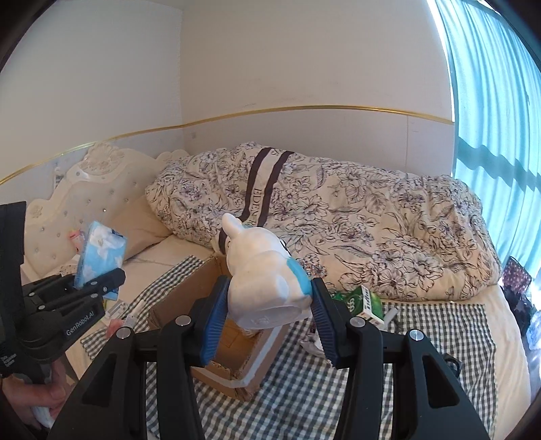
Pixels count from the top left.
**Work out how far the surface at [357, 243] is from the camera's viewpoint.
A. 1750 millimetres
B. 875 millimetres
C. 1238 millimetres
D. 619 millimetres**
D.

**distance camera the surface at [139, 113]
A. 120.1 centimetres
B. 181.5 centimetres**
A.

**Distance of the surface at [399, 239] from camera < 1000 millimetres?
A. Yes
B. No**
A.

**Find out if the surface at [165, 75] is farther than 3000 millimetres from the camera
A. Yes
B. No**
B.

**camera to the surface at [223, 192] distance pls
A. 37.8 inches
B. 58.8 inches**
A.

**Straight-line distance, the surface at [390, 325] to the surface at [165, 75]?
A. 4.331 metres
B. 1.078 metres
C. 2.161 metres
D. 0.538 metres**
C.

